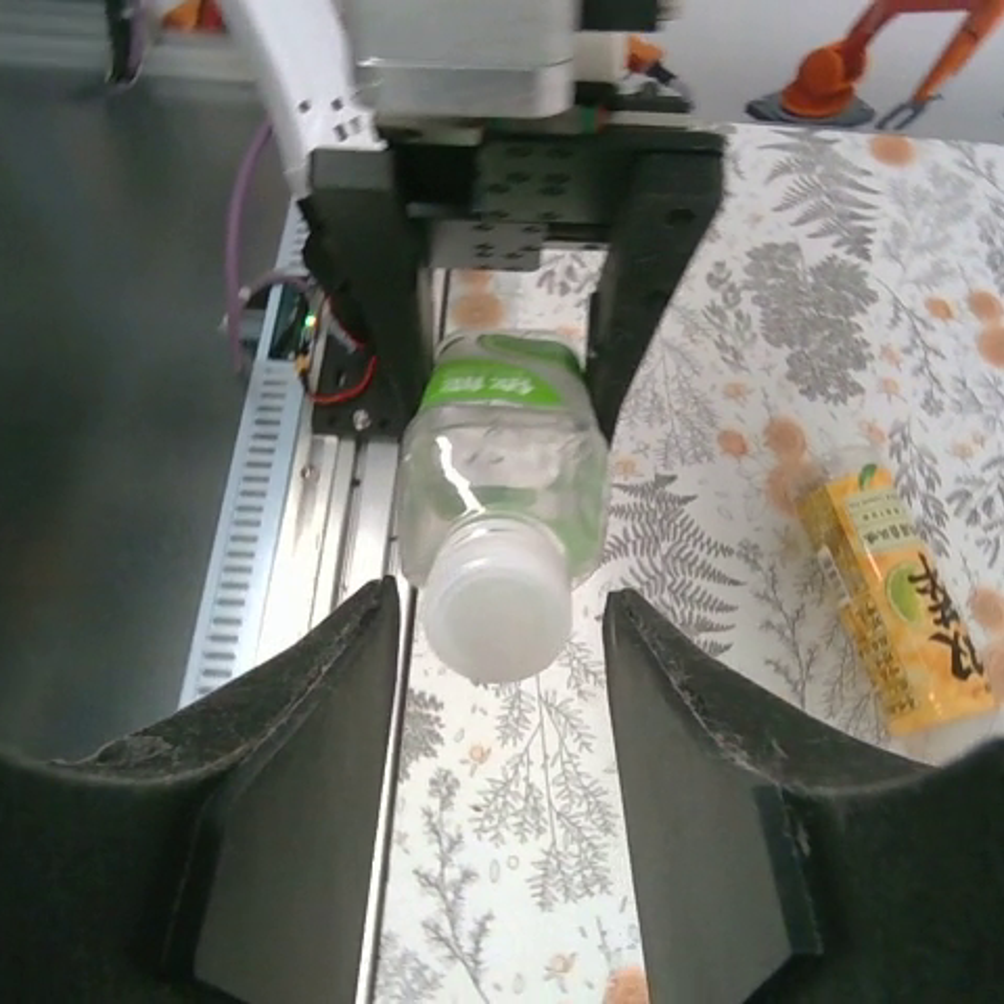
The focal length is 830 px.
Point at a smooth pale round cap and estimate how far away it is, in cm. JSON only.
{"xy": [494, 601], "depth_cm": 17.4}
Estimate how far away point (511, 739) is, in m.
0.486
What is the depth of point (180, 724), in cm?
8.4
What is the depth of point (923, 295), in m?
0.651
